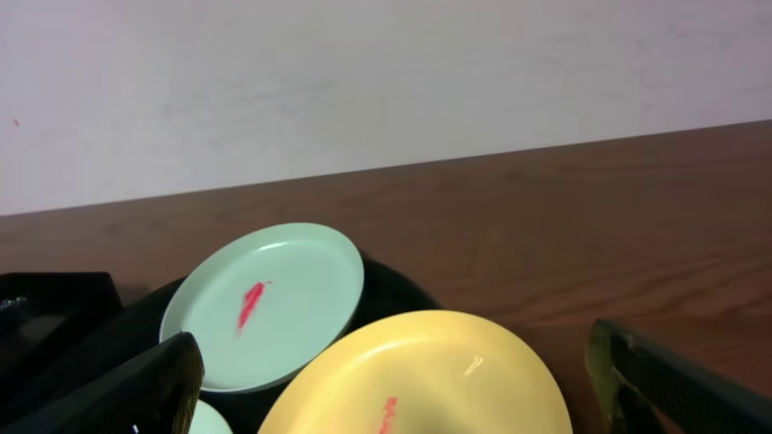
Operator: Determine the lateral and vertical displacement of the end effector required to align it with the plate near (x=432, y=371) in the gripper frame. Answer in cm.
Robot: Go 3.3 centimetres to the right and 13.5 centimetres down.
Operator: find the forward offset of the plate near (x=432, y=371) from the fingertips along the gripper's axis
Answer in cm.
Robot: Looks like 12.5 centimetres.
